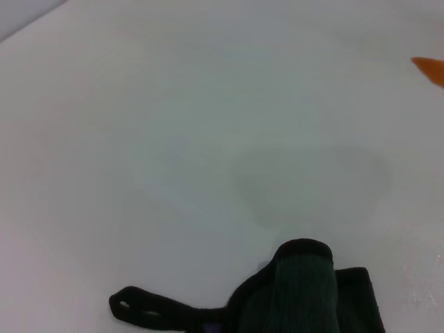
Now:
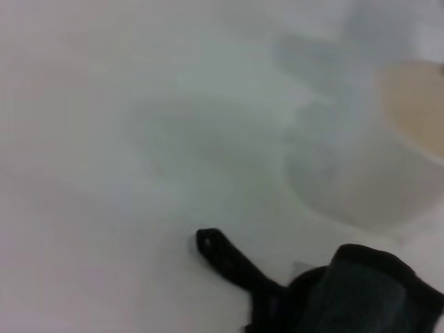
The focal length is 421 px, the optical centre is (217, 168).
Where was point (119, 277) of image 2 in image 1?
[337, 61]
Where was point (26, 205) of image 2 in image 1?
[277, 28]
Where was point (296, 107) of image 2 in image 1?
out of view
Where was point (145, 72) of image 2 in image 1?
out of view
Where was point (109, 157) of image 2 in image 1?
[321, 10]
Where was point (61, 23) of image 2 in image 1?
out of view
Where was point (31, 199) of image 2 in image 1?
[279, 26]
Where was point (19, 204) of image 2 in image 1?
[273, 27]
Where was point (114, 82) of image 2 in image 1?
out of view
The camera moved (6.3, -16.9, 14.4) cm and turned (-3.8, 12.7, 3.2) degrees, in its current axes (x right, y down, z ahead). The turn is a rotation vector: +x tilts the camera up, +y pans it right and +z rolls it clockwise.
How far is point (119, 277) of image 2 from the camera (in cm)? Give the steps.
In image 1: (337, 61)
Lens distortion: small
Corrected for the turn = (337, 61) rotated by (3.8, -12.7, -3.2) degrees = (235, 31)
Parallax in y = 31 - 277 = -246 px
Pixels from centre = 31 - 168 = -137 px
Depth = (focal length * move down - pixels from centre * move ahead) / parallax = (421 * (-16.9) - (-137) * 14.4) / (-246) = (-7114.9 - (-1972.8)) / (-246) = -5142.1 / (-246) = 20.9 cm
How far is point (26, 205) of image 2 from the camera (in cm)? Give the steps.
In image 1: (277, 28)
Lens distortion: small
Corrected for the turn = (277, 28) rotated by (3.8, -12.7, -3.2) degrees = (175, -4)
Parallax in y = -4 - 205 = -209 px
Pixels from centre = -4 - 168 = -172 px
Depth = (focal length * move down - pixels from centre * move ahead) / parallax = (421 * (-16.9) - (-172) * 14.4) / (-209) = (-7114.9 - (-2476.8)) / (-209) = -4638.1 / (-209) = 22.2 cm
